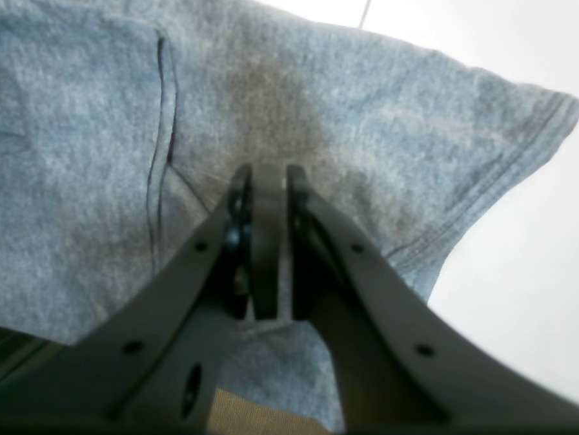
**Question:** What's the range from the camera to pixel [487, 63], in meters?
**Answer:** 0.180

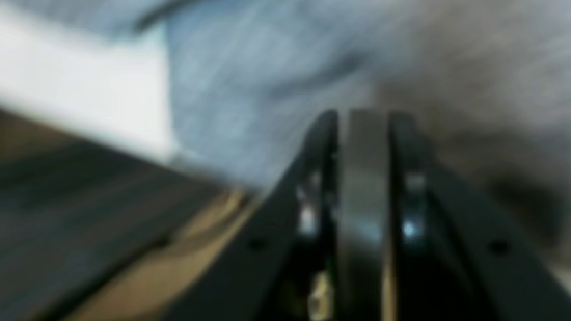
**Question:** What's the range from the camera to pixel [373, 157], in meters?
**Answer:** 0.093

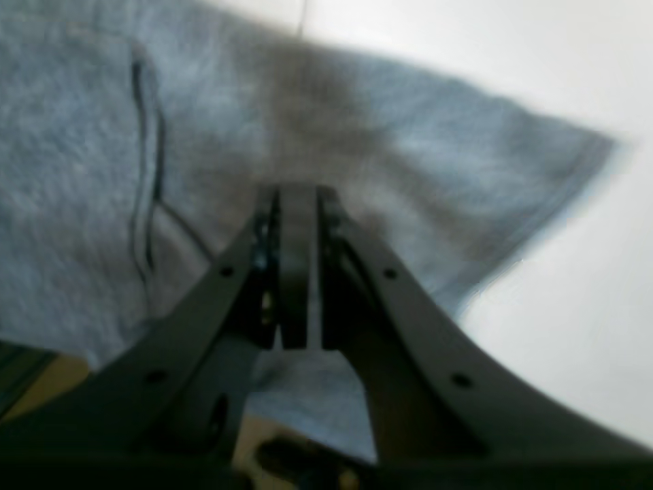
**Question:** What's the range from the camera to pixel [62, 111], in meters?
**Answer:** 0.147

